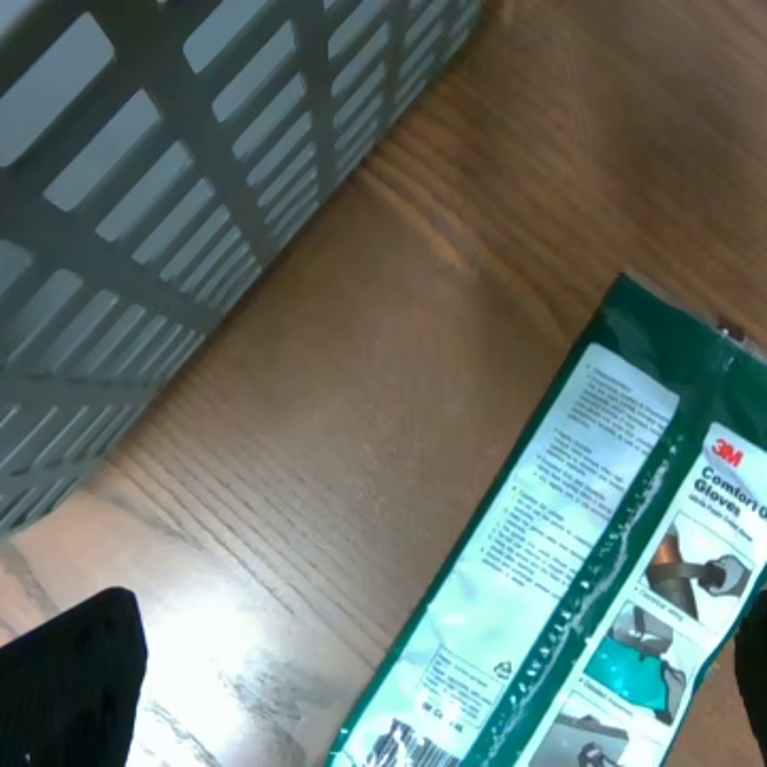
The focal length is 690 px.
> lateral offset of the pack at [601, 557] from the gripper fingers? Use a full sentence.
The left/right gap between the gripper fingers and the pack at [601, 557] measures 7.8 centimeters right.
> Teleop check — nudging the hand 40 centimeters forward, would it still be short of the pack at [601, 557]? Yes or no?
No.
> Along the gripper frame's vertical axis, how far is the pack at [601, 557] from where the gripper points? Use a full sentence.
The up/down offset of the pack at [601, 557] from the tool axis, in the gripper's own frame, is 14.3 centimeters down.
